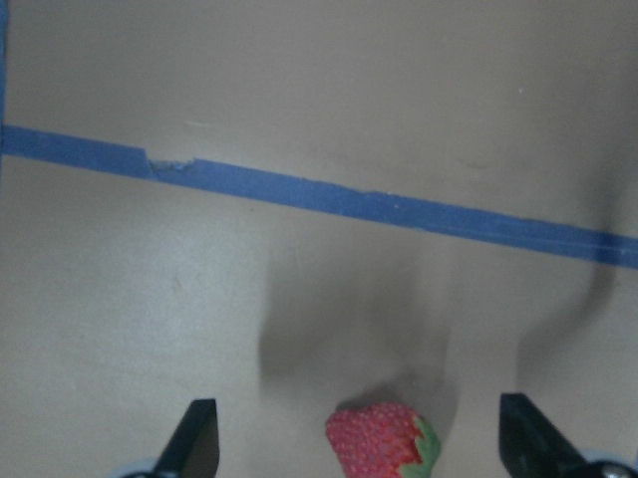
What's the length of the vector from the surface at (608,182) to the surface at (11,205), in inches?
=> 7.7 in
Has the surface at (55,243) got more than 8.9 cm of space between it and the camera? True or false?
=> true
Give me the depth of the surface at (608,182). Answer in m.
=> 0.145 m
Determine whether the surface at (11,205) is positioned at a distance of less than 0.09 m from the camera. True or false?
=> false
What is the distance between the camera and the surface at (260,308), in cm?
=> 15.8 cm
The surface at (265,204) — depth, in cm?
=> 15.2 cm
